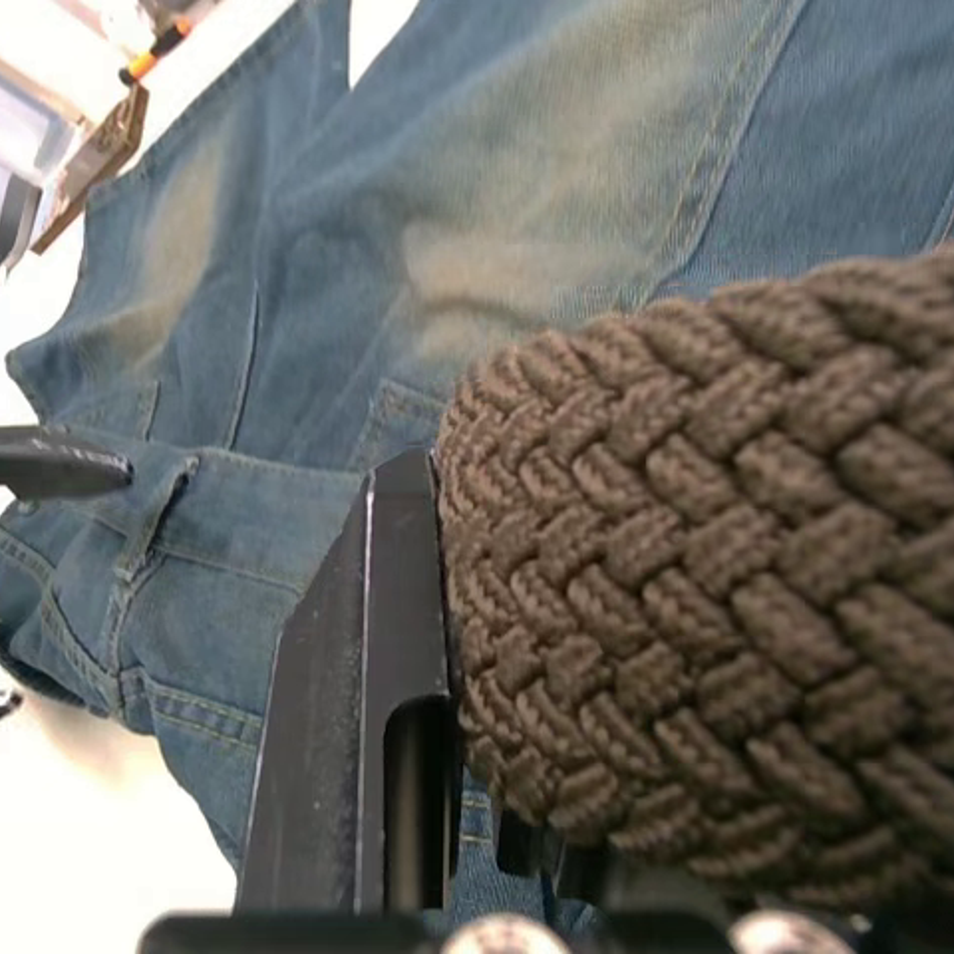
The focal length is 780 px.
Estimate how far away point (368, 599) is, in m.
0.07
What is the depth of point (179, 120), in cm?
55.7
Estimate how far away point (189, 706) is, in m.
0.25
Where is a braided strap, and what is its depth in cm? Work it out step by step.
Location: (752, 521)
Edge pixels: (749, 285), (749, 893)
Apparent span = 893 - 285 = 608 px
Physical span ≈ 4.5 cm
Distance from the camera = focal length * physical span / apparent span = 780 * 4.5 / 608 = 5.8 cm
